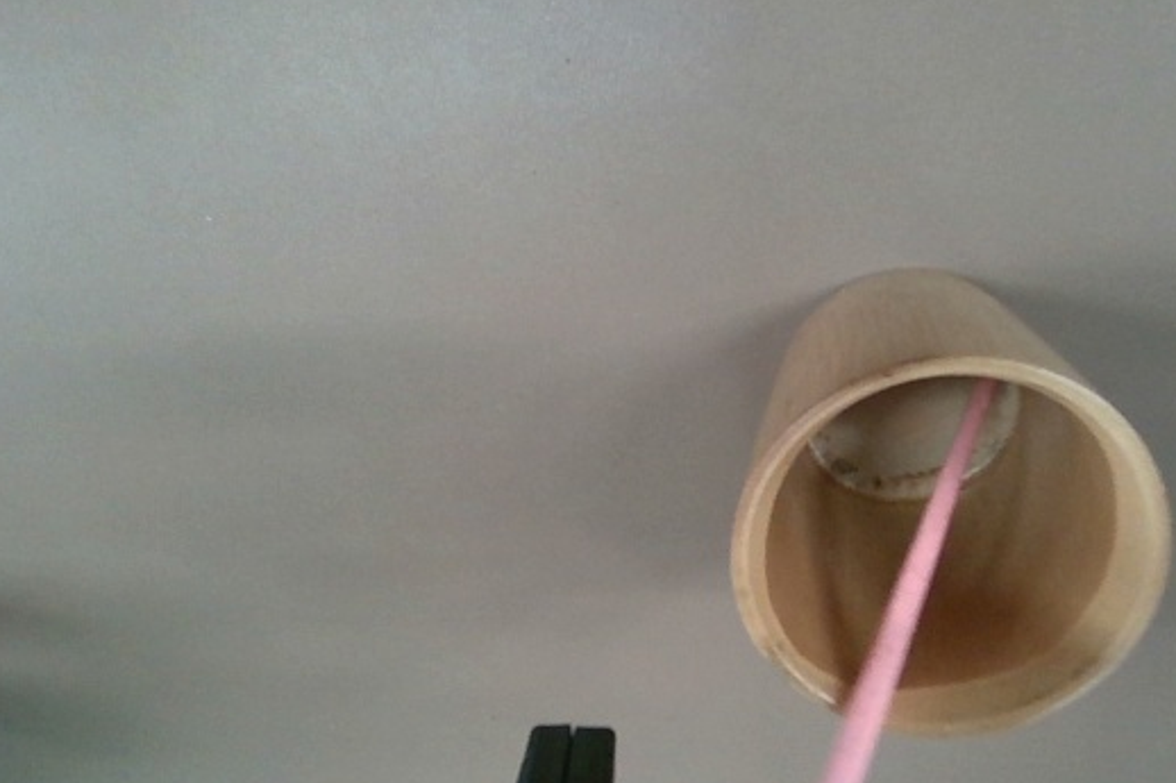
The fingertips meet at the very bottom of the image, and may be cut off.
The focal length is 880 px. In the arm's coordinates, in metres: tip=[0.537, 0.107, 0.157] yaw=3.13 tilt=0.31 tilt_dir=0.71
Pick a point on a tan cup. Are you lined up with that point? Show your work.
Tan cup: at (1052, 570)
Spot straight below the gripper: (701, 492)
Gap right in the image ≈ 0.095 m
Gap up in the image ≈ 0.020 m (as if seen from straight overhead; perspective puts the point's pixel below the landing spot)
Image right, in the arm's axes = (cos(yaw), sin(yaw)) = (cos(3.13), sin(3.13)) = (-1.000, 0.012)
Image up, in the arm's axes = (-sin(yaw), cos(yaw)) = (-0.012, -1.000)
Move = gap right × image right + gap up × image up = 0.095 × (-1.000, 0.012) + 0.020 × (-0.012, -1.000) = (-0.095, -0.019) m
New position = tip + move = (0.537, 0.107) + (-0.095, -0.019) = (0.442, 0.088) m
Length of the move = √((-0.095)² + (-0.019)²) = 0.097 m
Lined up (within 0.02 m)? 0.097 ≥ 0.02, so no
